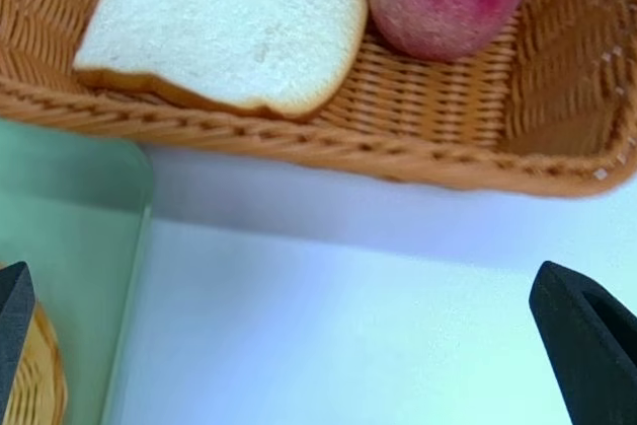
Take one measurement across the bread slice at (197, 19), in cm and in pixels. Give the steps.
Real span ≈ 13.6 cm
Edge pixels: (95, 9), (361, 36)
Apparent span = √((361 − 95)² + (36 − 9)²) = 267 px
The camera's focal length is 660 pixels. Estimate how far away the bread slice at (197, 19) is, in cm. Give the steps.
Distance from the camera = focal length × real span / apparent span = 660 × 13.6 / 267 = 33.6 cm
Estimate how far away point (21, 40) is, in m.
0.308
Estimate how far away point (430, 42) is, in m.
0.319
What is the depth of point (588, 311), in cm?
10.1
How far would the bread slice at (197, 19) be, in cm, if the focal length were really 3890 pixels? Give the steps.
Distance from the camera = focal length × real span / apparent span = 3890 × 13.6 / 267 = 198.1 cm
